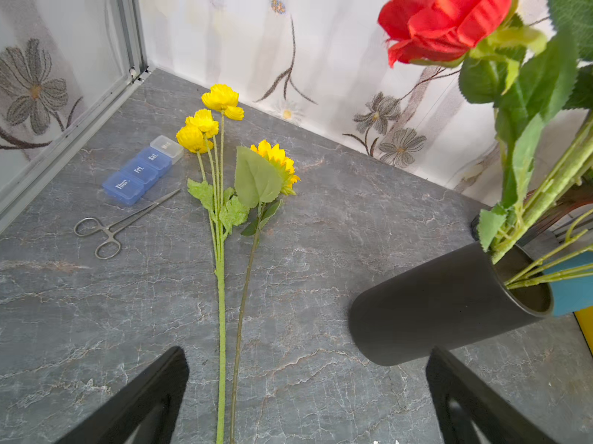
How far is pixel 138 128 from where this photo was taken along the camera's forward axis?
0.404m

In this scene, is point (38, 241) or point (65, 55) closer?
point (38, 241)

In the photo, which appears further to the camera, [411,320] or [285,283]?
[285,283]

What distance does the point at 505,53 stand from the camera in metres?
0.128

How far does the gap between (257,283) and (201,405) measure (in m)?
0.134

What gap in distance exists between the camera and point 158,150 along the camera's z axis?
0.368 metres

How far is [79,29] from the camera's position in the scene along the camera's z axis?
0.382 metres

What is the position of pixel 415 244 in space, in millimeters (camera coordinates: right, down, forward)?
(233, 40, 480)

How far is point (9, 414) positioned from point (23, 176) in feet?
0.789

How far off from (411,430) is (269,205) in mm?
334

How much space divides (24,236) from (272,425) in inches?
13.06

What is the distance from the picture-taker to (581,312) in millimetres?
531

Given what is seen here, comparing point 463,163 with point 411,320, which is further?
point 463,163

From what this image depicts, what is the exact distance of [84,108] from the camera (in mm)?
428

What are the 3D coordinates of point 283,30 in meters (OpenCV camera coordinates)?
(-0.023, -0.322, 0.444)

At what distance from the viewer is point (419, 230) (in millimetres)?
504

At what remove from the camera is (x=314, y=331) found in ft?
1.088
